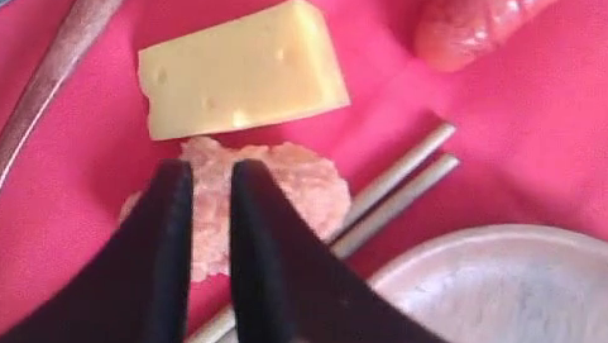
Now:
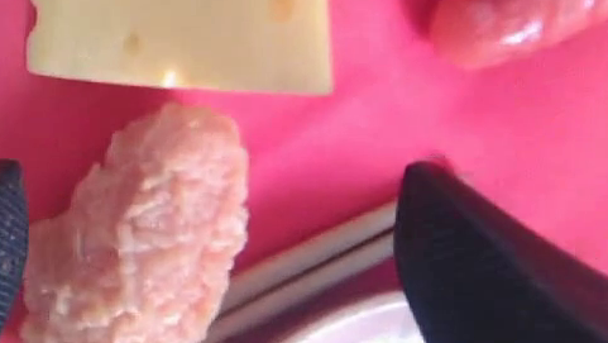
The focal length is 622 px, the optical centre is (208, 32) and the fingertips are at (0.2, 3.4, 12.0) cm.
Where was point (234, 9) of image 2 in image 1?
[264, 67]
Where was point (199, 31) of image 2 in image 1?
[247, 86]
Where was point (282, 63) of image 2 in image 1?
[301, 94]
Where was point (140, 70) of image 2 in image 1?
[219, 120]
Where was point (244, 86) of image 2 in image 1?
[283, 113]
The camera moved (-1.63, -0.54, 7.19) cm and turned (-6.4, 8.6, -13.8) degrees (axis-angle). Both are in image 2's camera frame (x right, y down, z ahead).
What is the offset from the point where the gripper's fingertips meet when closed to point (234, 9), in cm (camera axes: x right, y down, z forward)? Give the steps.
Same point in image 1: (264, 67)
Lens distortion: small
Without the rotation = (264, 67) rotated by (6.4, -8.6, 13.8) degrees = (170, -1)
Disparity in x = 170 − 234 = -64 px
Pixels from centre = 170 − 208 = -38 px
Depth = (focal length × move right − pixels from centre × move ahead) / disparity = (622 × (-1.63) − (-38) × 7.19) / (-64) = (-1013.86 − (-273.22)) / (-64) = -740.64 / (-64) = 11.6 cm
Right of the camera = (x − centre x) × depth / focal length = (234 − 208) × 11.6 / 622 = 0.5 cm
Down from the camera = (y − centre y) × depth / focal length = (9 − 32) × 11.6 / 622 = -0.4 cm
From the fingertips = (right, down, depth) − fingertips = (0.5, -0.4, 11.6) − (0.2, 3.4, 12.0) = (0.3, -3.8, -0.4) cm
Would closing now pinch that exact spot? no
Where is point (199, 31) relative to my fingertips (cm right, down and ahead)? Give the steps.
Same point in image 1: (247, 86)
Lens distortion: small
Without the rotation = (247, 86) rotated by (6.4, -8.6, 13.8) degrees = (149, 13)
Disparity in x = 149 − 199 = -50 px
Pixels from centre = 149 − 208 = -59 px
Depth = (focal length × move right − pixels from centre × move ahead) / disparity = (622 × (-1.63) − (-59) × 7.19) / (-50) = (-1013.86 − (-424.21)) / (-50) = -589.65 / (-50) = 11.8 cm
Right of the camera = (x − centre x) × depth / focal length = (199 − 208) × 11.8 / 622 = -0.2 cm
Down from the camera = (y − centre y) × depth / focal length = (31 − 32) × 11.8 / 622 = 0.0 cm
From the fingertips = (right, down, depth) − fingertips = (-0.2, 0.0, 11.8) − (0.2, 3.4, 12.0) = (-0.4, -3.4, -0.2) cm
Would closing now pinch that exact spot? no
